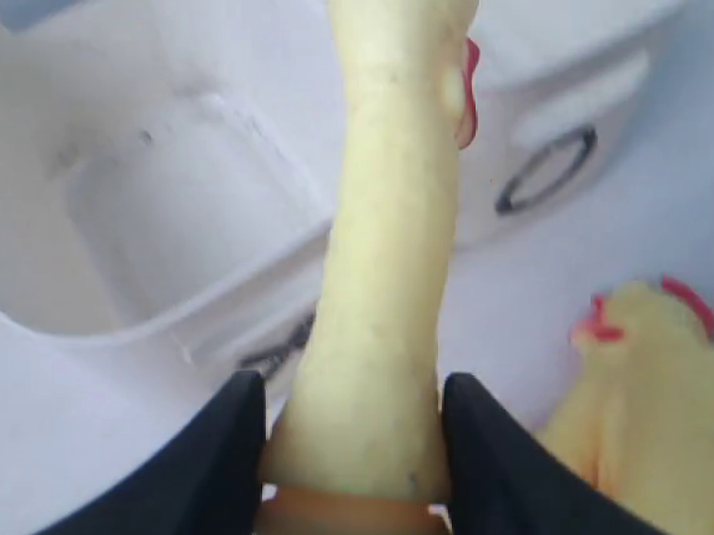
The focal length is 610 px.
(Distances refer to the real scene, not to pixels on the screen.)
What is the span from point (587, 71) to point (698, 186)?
182 millimetres

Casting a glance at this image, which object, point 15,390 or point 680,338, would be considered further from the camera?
point 15,390

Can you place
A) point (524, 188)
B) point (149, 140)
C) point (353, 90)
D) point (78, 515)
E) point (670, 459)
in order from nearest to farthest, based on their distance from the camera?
point (78, 515) < point (353, 90) < point (670, 459) < point (524, 188) < point (149, 140)

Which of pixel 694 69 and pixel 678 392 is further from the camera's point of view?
pixel 694 69

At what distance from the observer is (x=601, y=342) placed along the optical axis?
1.030 feet

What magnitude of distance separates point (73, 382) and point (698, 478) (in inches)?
12.20

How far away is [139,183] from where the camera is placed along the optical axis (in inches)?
16.39

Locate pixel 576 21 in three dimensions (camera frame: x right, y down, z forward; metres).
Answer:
(0.146, -0.164, 0.412)

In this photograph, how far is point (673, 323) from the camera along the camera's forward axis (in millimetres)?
304

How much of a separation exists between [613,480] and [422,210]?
6.51 inches

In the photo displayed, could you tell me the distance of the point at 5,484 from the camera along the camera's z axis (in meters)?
0.326

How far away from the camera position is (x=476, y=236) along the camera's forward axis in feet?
1.216

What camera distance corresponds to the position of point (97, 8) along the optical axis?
0.368 m

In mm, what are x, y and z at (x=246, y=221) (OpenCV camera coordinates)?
(-72, -30, 399)

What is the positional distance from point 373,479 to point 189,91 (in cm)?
39.9

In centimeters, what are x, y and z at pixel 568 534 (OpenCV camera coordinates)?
(2.3, 2.9, 6.8)

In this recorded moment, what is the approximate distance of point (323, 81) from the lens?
12.12 inches

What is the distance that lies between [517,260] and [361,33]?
27.4 centimetres

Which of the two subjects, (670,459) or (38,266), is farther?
(38,266)

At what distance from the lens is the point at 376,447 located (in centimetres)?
9.8

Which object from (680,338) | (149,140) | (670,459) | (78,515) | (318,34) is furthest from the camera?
(149,140)

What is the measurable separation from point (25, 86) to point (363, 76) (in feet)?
1.048

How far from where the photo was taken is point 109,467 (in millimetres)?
328
